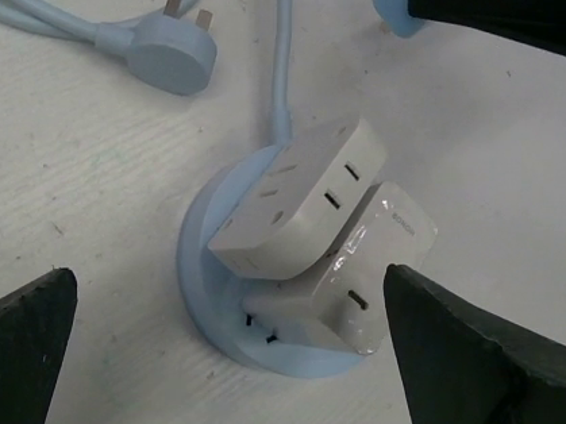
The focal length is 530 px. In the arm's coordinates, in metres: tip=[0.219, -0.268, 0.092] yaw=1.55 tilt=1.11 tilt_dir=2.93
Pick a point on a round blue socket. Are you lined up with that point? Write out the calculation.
Round blue socket: pixel (214, 292)
Where the gripper would land, going straight down: (166, 286)
Offset right in the image: about 0.015 m
Offset up in the image: about -0.003 m
Image right, in the arm's axes = (cos(yaw), sin(yaw)) = (cos(1.55), sin(1.55)) = (0.021, 1.000)
Image up, in the arm's axes = (-sin(yaw), cos(yaw)) = (-1.000, 0.021)
Move = offset right * image right + offset up * image up = 0.015 * (0.021, 1.000) + (-0.003) * (-1.000, 0.021) = (0.003, 0.015) m
Target = tip + move = (0.219, -0.268) + (0.003, 0.015) = (0.222, -0.253) m
Distance to move = sqrt(0.003^2 + 0.015^2) = 0.015 m
Lined up (within 0.02 m)? 0.015 < 0.02, so yes
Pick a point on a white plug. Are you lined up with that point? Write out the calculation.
White plug: pixel (285, 223)
Where the gripper would land, going straight down: (166, 286)
Offset right in the image: about 0.017 m
Offset up in the image: about 0.015 m
Image right, in the arm's axes = (cos(yaw), sin(yaw)) = (cos(1.55), sin(1.55)) = (0.021, 1.000)
Image up, in the arm's axes = (-sin(yaw), cos(yaw)) = (-1.000, 0.021)
Move = offset right * image right + offset up * image up = 0.017 * (0.021, 1.000) + 0.015 * (-1.000, 0.021) = (-0.015, 0.017) m
Target = tip + move = (0.219, -0.268) + (-0.015, 0.017) = (0.204, -0.251) m
Distance to move = sqrt((-0.015)^2 + 0.017^2) = 0.023 m
Lined up (within 0.02 m)? 0.023 >= 0.02, so no
